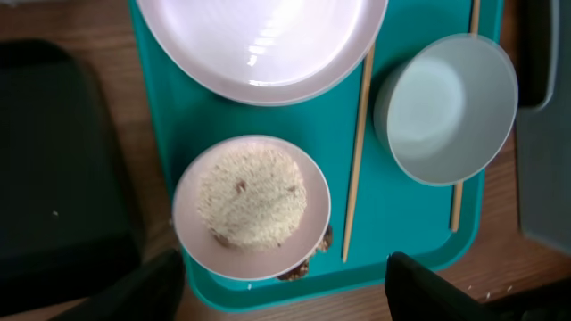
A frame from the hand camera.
The approach-axis offset between the TCP and the white plate at [268, 50] is 0.177m.
Straight-line range from the fingertips to the small brown food scrap at [300, 271]: 0.179m.
Measured at the fingertips, my distance to the chopstick at [368, 69] is 0.206m.
The lateral correction needed for the white plate at [268, 50] is to the left.
